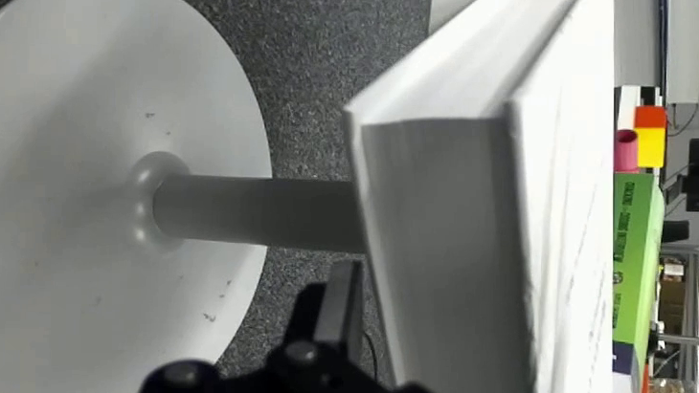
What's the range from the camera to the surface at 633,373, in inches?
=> That's 19.1 in.
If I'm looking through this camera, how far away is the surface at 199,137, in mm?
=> Its depth is about 1163 mm.
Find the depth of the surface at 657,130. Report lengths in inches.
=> Depth: 43.1 in.
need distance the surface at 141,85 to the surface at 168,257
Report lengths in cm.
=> 28.1 cm
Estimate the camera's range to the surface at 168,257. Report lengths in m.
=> Roughly 1.111 m from the viewpoint.
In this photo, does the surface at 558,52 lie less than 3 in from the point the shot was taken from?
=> No
